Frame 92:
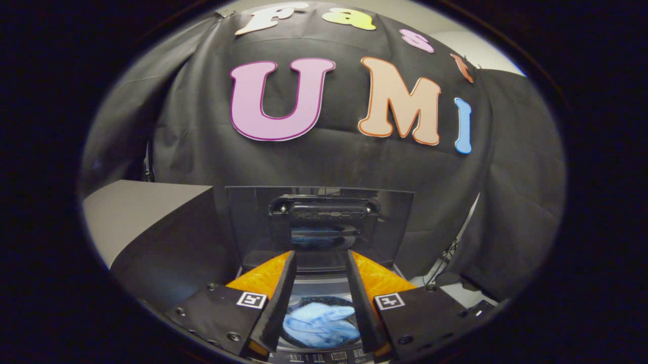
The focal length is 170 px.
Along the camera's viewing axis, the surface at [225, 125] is 14 in out.
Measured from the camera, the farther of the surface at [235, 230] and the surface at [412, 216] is the surface at [412, 216].
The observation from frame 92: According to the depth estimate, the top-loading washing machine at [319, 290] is 10 in from the camera.
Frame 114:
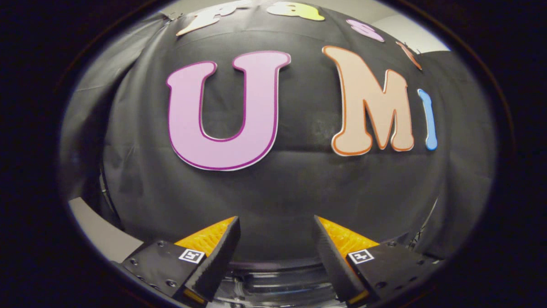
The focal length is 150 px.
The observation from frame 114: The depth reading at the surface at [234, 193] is 12 in.
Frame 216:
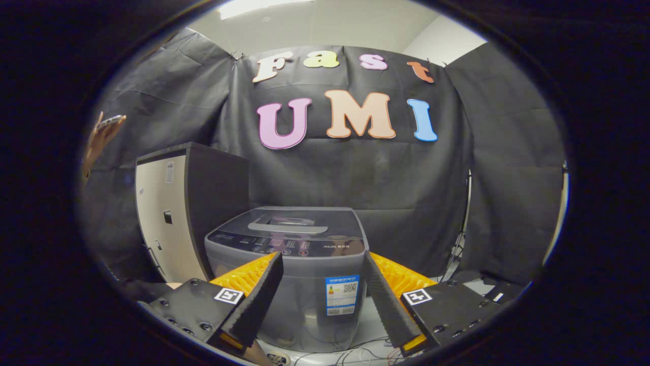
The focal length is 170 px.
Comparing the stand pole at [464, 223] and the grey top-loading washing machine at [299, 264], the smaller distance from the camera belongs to the grey top-loading washing machine.
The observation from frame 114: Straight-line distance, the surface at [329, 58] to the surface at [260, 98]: 8 in.
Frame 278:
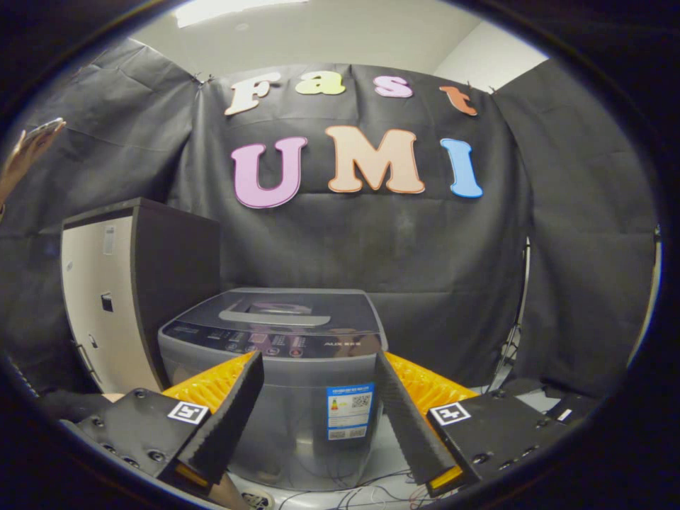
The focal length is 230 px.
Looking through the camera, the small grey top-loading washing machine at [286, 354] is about 11 in away.
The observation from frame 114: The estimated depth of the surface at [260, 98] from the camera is 11 in.
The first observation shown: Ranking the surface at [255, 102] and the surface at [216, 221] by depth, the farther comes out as the surface at [255, 102].
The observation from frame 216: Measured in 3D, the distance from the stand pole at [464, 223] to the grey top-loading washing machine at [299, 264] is 43 in.
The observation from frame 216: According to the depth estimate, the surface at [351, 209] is 22 in from the camera.
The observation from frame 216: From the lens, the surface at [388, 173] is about 29 in away.
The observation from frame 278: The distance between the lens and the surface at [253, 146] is 29 in.
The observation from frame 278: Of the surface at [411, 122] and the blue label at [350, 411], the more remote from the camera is the surface at [411, 122].
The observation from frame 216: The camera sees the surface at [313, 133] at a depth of 28 in.
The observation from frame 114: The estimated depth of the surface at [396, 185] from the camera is 12 in.
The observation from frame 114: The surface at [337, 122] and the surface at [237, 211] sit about 12 in from each other.
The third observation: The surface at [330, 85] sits 28 in from the camera.
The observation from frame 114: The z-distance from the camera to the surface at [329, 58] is 10 in.
